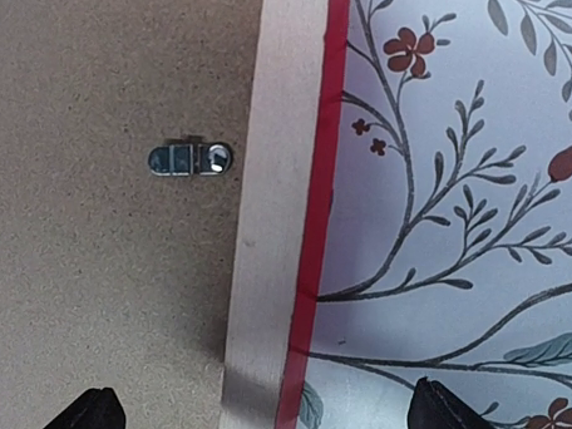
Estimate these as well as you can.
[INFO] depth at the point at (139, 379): 127 millimeters.
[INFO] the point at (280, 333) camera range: 101 millimeters.
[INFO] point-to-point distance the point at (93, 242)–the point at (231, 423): 71 millimeters.
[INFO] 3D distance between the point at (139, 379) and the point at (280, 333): 58 millimeters.
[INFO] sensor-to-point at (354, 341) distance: 110 millimeters.
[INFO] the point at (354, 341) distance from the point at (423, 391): 24 millimeters.
